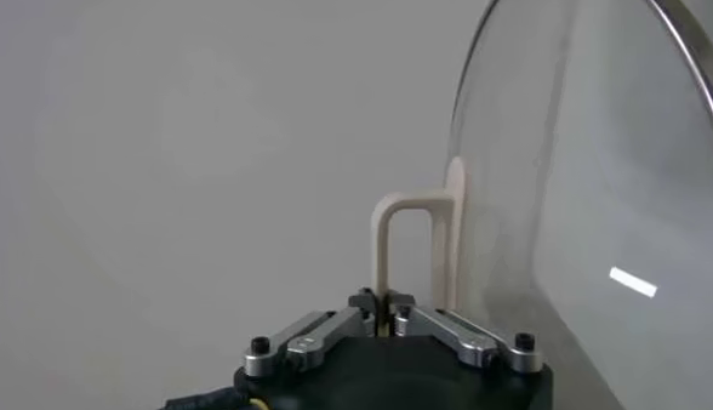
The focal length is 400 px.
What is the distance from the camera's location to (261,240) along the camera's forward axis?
65.8 cm

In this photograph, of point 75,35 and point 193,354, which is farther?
point 193,354

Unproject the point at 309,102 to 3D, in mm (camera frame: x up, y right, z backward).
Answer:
(150, -68, -584)

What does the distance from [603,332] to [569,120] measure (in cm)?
25.9

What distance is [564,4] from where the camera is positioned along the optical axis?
20.27 inches

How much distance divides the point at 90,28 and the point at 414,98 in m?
0.487

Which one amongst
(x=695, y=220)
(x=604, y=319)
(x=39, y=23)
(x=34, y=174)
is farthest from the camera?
(x=34, y=174)

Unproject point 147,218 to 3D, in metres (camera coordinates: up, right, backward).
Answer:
(-0.023, -0.348, -0.662)

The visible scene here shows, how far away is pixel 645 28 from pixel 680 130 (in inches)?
4.46

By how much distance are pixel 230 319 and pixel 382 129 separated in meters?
0.427

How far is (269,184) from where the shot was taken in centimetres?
62.8

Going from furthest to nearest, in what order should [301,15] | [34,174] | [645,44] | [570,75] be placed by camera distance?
[34,174] → [301,15] → [570,75] → [645,44]

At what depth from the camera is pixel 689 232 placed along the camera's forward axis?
29.5cm

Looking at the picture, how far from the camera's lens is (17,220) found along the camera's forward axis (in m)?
0.681

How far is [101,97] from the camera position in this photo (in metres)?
0.613

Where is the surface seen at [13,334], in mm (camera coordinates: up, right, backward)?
(-242, -644, -745)

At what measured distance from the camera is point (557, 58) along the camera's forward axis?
0.531 meters

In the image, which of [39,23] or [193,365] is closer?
[39,23]

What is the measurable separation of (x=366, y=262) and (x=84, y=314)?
53.3 centimetres

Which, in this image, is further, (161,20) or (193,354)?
(193,354)

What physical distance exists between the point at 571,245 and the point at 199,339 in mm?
632

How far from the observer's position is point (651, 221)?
0.339m

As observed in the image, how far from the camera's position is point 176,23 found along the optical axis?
56.9 cm
